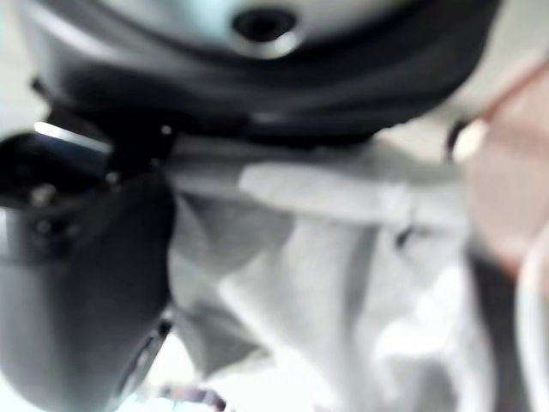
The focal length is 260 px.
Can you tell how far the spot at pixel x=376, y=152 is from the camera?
around 7.5 centimeters

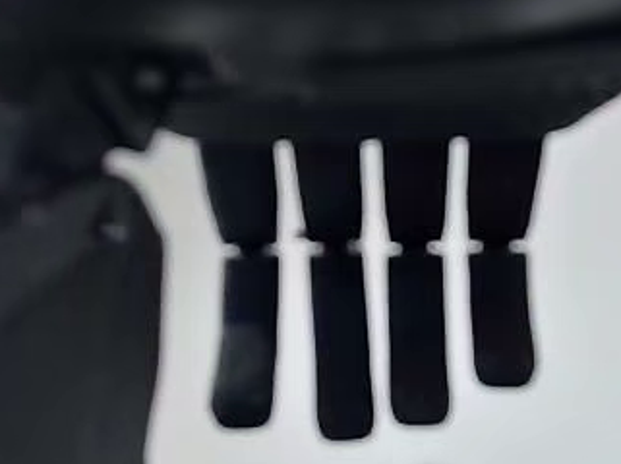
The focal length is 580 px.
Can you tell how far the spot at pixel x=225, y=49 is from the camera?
around 5.9 centimeters

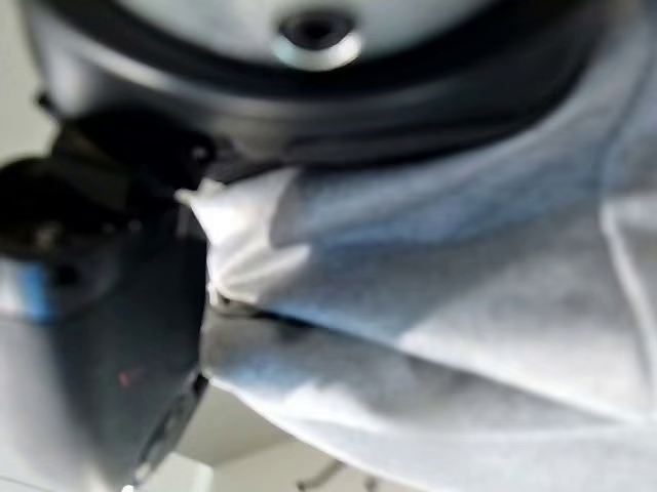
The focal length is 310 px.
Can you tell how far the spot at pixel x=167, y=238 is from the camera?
around 6.4 centimeters

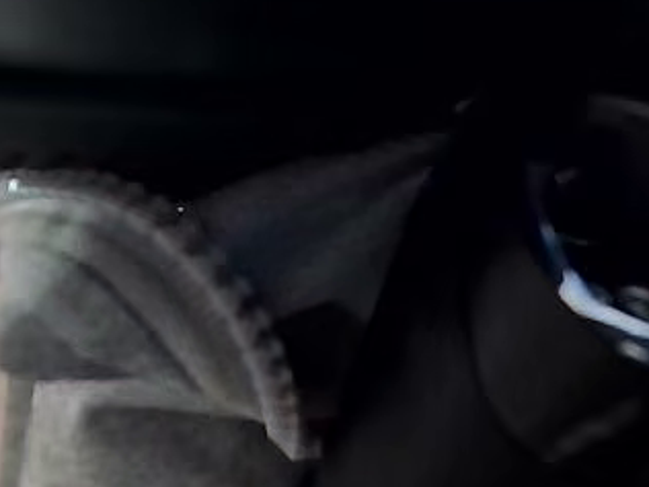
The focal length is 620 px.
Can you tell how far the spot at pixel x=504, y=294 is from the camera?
around 5.8 centimeters

